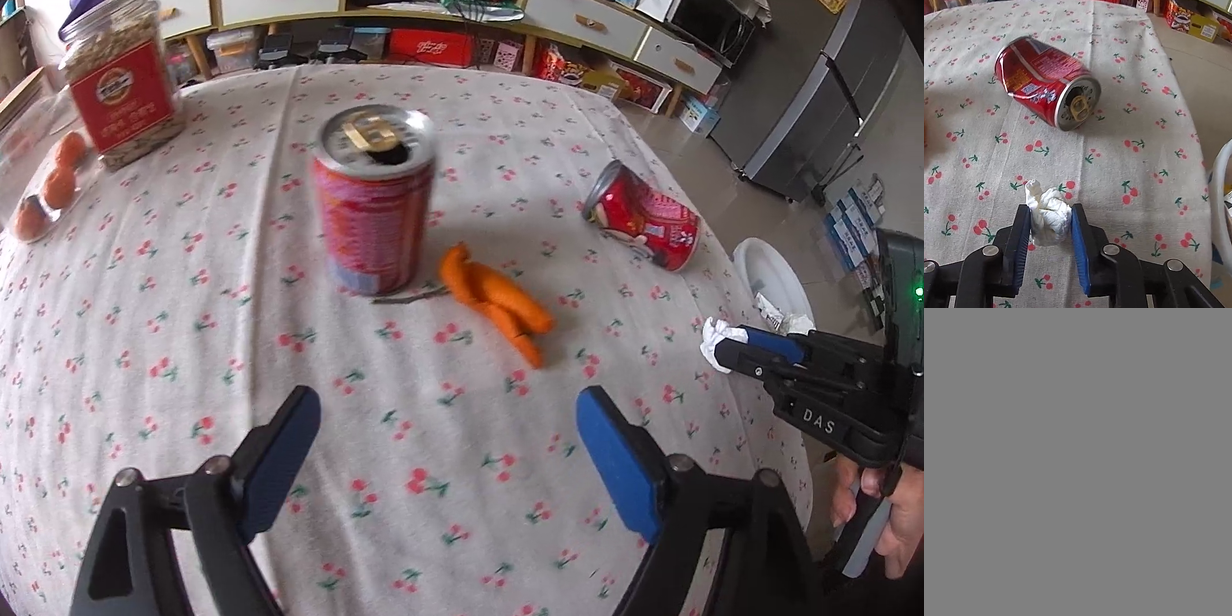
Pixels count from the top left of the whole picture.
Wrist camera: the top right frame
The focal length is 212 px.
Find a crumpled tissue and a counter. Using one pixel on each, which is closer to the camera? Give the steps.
Crumpled tissue: pixel (1049, 217), depth ≈ 11.6 cm
Counter: pixel (981, 18), depth ≈ 27.4 cm
Depths: 11.6 < 27.4
Answer: crumpled tissue
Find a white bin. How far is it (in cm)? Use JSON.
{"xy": [1221, 163], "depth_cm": 16.5}
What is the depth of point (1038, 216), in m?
0.115
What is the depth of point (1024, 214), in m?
0.107
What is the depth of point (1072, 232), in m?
0.112
